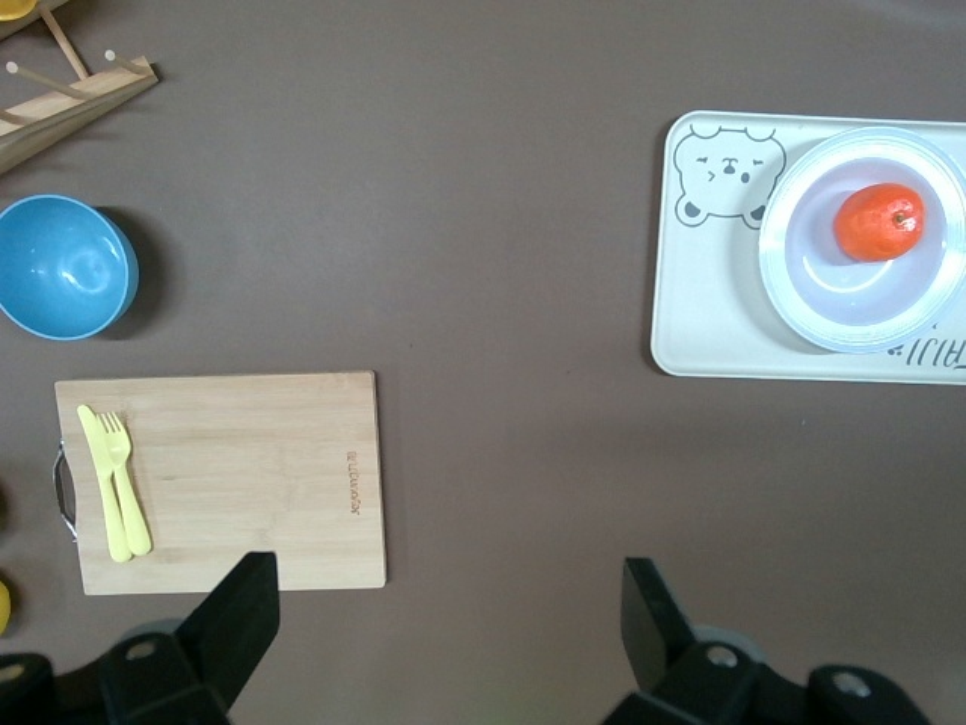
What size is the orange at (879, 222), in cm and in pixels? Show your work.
Actual size ~ 7.2 cm
Opposite edges: (879, 185), (879, 260)
Apparent size = 260 - 185 = 75 px
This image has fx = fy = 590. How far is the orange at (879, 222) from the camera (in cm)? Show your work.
Distance from the camera = focal length * actual size / apparent size = 590 * 7.2 / 75 = 56.6 cm
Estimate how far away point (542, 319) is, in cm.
61.2
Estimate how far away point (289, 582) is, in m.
0.636
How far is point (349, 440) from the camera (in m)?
0.613
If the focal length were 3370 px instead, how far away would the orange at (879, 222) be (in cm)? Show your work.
Distance from the camera = focal length * actual size / apparent size = 3370 * 7.2 / 75 = 323.5 cm
